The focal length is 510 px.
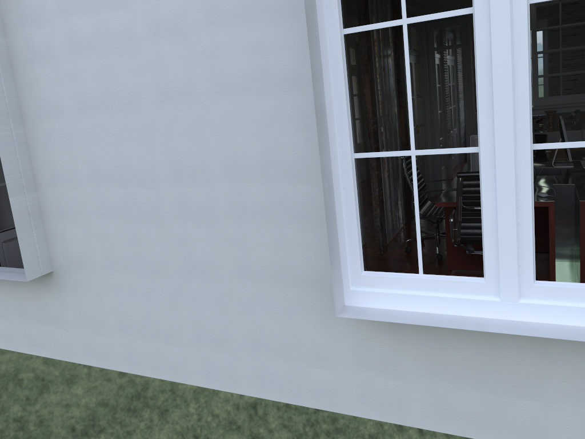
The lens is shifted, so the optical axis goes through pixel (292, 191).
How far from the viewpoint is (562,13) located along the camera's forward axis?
6.88 meters

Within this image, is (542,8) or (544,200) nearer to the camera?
(544,200)

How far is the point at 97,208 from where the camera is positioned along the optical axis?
323 cm

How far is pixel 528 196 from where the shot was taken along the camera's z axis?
6.58ft

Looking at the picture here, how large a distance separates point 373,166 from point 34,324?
10.8ft

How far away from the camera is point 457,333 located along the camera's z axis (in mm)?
2375

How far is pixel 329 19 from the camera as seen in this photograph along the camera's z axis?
7.22 feet

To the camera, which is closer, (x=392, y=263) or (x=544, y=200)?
(x=544, y=200)

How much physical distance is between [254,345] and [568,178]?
3.26 metres

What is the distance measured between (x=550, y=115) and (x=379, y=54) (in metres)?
3.03

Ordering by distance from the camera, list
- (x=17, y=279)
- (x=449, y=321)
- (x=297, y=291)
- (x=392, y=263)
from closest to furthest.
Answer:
(x=449, y=321) → (x=297, y=291) → (x=17, y=279) → (x=392, y=263)

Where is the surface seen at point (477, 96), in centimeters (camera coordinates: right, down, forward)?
(74, -38, 201)

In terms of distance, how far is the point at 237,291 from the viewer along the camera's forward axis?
2886 millimetres

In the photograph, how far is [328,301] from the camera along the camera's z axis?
8.67ft

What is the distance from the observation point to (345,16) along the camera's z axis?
5252 millimetres

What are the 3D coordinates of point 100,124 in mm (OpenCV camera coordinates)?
(-1164, -403, 3073)

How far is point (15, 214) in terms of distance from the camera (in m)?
3.31

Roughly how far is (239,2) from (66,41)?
1.23m

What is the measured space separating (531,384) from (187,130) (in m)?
2.12

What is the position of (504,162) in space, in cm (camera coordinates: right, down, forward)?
(84, -11, 200)

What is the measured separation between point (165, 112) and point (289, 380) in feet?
5.46

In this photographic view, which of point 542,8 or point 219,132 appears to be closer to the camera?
point 219,132

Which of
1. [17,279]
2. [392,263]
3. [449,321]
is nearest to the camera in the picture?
[449,321]
